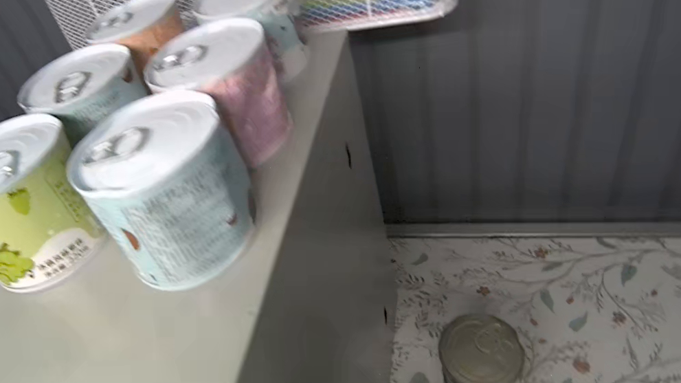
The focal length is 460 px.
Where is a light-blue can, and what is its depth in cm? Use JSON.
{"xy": [169, 203], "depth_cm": 20.0}
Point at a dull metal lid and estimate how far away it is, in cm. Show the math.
Position in the image: (482, 382)
Endpoints: (439, 353), (523, 353)
Span in the image = 523 − 439 = 84 px
Real span ≈ 7.3 cm
Depth = focal length × real span ÷ span in the image = 460 × 7.3 ÷ 84 = 40.0 cm
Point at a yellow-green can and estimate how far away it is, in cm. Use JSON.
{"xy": [11, 210], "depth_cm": 22.8}
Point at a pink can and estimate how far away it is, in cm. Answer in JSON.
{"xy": [233, 88], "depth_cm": 25.3}
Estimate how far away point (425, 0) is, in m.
0.368
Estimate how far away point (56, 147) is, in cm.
24.3
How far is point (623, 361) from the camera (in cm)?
48.3
